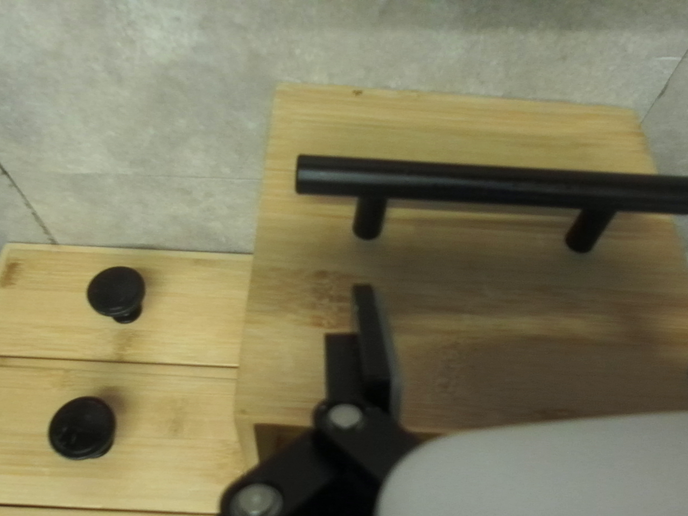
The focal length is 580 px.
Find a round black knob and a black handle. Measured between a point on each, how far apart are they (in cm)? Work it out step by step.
Round black knob: at (118, 285), depth ≈ 31.9 cm
Black handle: at (603, 193), depth ≈ 18.4 cm
Difference in the image plane ≈ 20.5 cm
Depth difference = 31.9 − 18.4 = 13.5 cm
Distance = √(difference in the image plane² + depth difference²) = √(20.5² + 13.5²) = 24.5 cm
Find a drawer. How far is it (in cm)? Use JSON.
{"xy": [40, 323], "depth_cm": 32.9}
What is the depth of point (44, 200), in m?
0.322
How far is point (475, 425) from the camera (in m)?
0.176
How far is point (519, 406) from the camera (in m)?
0.179
